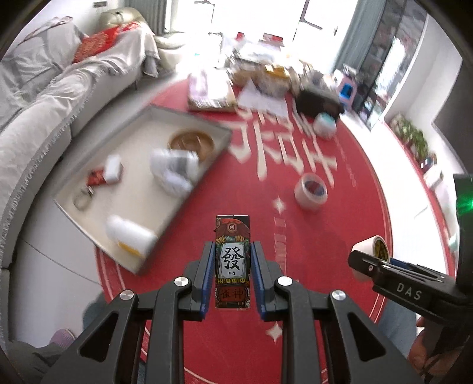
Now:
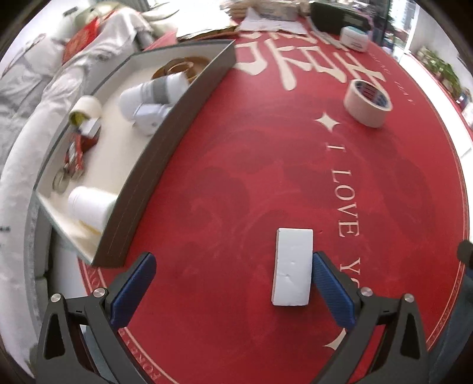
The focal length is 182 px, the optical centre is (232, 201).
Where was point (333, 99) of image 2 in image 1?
[288, 188]
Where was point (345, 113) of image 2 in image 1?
[293, 199]
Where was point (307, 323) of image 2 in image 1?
[253, 318]
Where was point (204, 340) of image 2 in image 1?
[193, 324]
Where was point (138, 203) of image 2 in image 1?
[161, 239]
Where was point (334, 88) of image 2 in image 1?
[291, 178]
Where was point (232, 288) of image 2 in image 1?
[213, 293]
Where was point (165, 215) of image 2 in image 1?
[176, 248]
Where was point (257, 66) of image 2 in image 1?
[243, 150]
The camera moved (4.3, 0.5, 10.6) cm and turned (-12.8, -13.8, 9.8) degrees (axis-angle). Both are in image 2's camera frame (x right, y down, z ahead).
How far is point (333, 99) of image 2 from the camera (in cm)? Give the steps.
In image 1: (288, 188)
Lens distortion: too large to triangulate
Depth by eye ≈ 15.9 cm
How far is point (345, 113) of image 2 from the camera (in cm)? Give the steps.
In image 1: (293, 199)
Lens distortion: too large to triangulate
Depth by eye ≈ 15.1 cm
